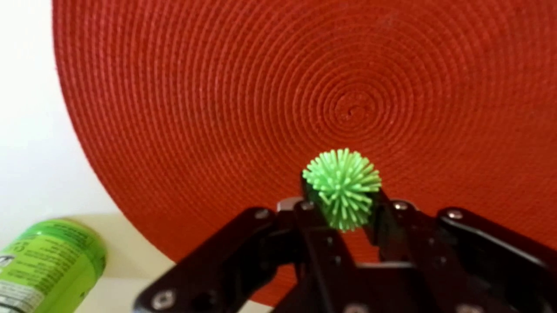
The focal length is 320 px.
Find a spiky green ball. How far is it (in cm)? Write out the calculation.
Location: (341, 175)
Endpoints: (328, 152), (367, 222)
Size in pixels = √((367 − 328)² + (222 − 152)²) = 80 px
Actual size ≈ 3.7 cm
Distance from the camera = focal length × actual size / size in pixels = 320 × 3.7 / 80 = 14.8 cm
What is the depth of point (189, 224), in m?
0.25
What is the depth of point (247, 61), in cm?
19.1
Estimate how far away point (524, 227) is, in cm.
22.5
